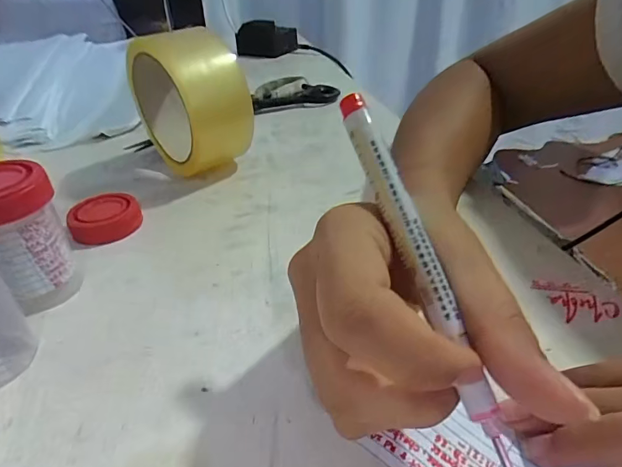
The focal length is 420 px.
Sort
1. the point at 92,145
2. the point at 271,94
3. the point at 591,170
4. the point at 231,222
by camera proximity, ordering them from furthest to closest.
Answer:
the point at 591,170
the point at 271,94
the point at 92,145
the point at 231,222

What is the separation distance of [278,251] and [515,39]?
0.23 m

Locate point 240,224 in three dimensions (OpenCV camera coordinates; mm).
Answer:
(-47, -6, 275)

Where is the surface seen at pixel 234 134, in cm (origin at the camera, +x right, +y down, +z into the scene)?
(-6.0, -7.8, 33.1)

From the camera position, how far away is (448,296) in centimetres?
12.1

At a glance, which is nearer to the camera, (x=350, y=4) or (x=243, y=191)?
(x=243, y=191)

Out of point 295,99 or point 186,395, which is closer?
point 186,395

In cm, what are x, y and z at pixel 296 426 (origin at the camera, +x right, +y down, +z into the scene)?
(-0.6, 7.2, 15.7)

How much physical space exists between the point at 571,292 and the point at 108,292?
0.24m

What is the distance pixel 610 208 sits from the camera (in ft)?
6.07

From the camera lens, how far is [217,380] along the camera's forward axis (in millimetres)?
175

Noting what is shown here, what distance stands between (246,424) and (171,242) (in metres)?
0.13

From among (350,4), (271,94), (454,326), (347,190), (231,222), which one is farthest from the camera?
(350,4)

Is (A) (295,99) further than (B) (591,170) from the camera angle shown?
No

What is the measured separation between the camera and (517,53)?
30.6 centimetres

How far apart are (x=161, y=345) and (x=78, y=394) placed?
37 mm

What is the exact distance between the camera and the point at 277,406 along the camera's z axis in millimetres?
164

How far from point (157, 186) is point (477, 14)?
1.02 meters

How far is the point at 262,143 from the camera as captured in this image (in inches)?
14.87

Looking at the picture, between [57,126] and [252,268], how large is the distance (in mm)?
313

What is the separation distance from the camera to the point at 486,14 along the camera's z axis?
101.9cm

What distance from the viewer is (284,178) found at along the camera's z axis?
322mm

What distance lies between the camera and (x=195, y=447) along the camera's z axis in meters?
0.15
